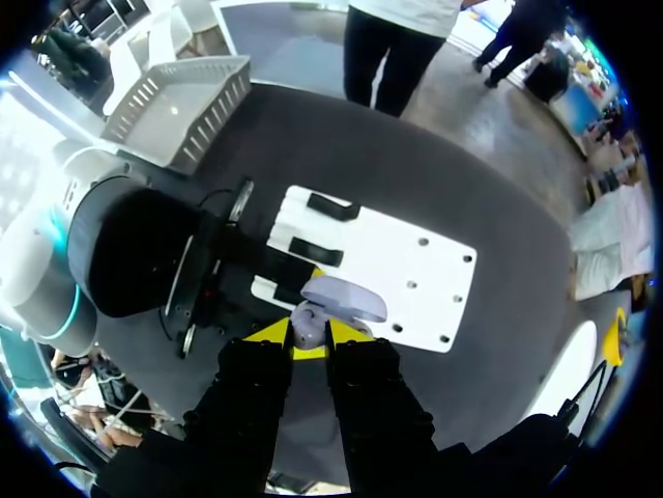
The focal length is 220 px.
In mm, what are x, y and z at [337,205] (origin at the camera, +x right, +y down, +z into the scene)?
(23, -44, 265)

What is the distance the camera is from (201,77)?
32.7cm

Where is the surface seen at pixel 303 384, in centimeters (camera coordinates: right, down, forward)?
(-2.2, 19.7, 25.8)

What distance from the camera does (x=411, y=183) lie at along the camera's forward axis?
294mm

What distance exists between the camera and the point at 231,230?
0.406ft

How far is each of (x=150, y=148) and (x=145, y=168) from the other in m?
0.05

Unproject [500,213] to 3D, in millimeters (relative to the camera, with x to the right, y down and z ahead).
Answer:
(315, -50, 281)

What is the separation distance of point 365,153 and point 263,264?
24.9 centimetres

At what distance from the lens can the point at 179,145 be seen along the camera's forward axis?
23.9 centimetres

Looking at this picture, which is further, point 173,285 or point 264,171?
point 264,171

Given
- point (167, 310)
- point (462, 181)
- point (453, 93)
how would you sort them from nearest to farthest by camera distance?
point (167, 310) < point (462, 181) < point (453, 93)

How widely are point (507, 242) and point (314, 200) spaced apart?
331mm

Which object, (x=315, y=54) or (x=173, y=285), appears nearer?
(x=173, y=285)

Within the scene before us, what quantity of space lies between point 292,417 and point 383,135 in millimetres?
457

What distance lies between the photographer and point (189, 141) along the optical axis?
10.11 inches

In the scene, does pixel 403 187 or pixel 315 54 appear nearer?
pixel 403 187

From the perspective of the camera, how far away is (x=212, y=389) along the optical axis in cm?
6.0

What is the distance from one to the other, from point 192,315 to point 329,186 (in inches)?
9.43

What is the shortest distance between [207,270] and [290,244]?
0.15m

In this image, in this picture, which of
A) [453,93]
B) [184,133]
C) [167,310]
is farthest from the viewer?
[453,93]

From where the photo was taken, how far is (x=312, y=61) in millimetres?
1184

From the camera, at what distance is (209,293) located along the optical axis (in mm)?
122

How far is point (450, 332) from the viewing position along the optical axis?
254 millimetres
